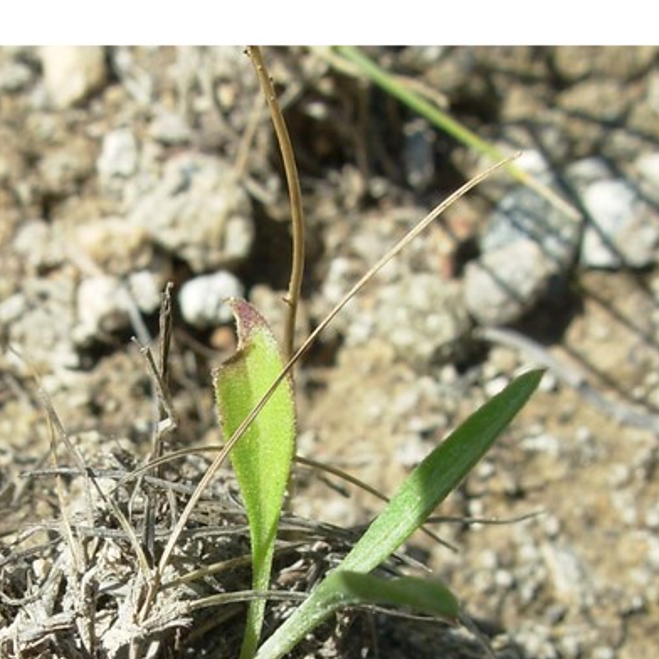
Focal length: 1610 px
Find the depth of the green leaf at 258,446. The camera sees the green leaf at 258,446 at a depth of 6.8 in.
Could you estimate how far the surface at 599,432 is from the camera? The photo places the surface at 599,432 at a depth of 9.4 in.
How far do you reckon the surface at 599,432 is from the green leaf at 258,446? distance from the surface at 599,432 to the green leaf at 258,446 is roughly 3.3 in
